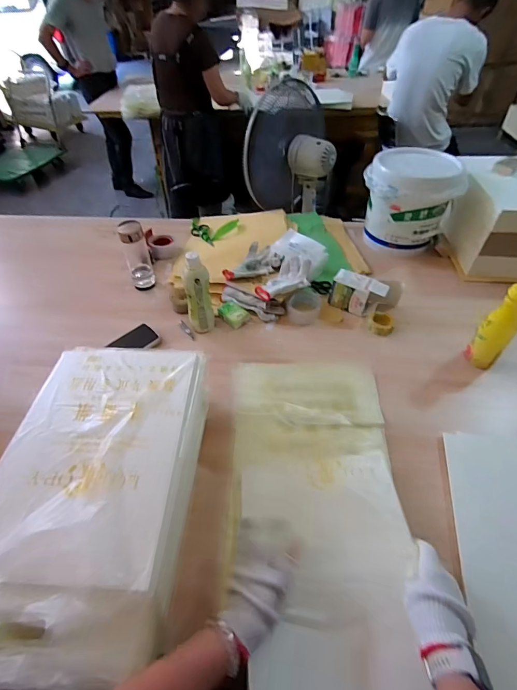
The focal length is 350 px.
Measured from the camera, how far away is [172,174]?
2.11 meters

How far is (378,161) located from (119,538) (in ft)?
3.58

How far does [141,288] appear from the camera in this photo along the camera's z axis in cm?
101.6

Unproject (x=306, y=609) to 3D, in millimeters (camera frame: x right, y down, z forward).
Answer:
(66, 363, 497)

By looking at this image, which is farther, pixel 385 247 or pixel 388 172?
pixel 385 247

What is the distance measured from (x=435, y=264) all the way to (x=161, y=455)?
0.96m

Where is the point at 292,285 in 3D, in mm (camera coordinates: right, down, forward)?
(87, -155, 901)

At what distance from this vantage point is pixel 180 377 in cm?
62.9

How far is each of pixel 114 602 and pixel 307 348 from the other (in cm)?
67.0

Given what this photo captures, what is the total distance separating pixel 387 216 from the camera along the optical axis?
1020 millimetres

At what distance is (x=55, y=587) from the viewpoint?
16.36 inches

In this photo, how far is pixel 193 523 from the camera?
594 millimetres

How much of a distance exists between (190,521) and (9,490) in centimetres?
27.5

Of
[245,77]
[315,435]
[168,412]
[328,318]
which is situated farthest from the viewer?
[245,77]

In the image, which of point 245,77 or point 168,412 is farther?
point 245,77

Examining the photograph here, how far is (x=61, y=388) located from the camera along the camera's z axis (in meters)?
0.61

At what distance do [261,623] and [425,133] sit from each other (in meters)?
2.25

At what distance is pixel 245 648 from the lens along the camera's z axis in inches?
17.28

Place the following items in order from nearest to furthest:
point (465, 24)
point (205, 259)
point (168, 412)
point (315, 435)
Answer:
point (168, 412) < point (315, 435) < point (205, 259) < point (465, 24)

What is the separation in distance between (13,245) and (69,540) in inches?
61.43

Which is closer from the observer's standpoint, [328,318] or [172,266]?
[328,318]

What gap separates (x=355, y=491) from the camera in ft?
1.92

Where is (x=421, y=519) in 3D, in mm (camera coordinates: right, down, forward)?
(279, 297, 621)
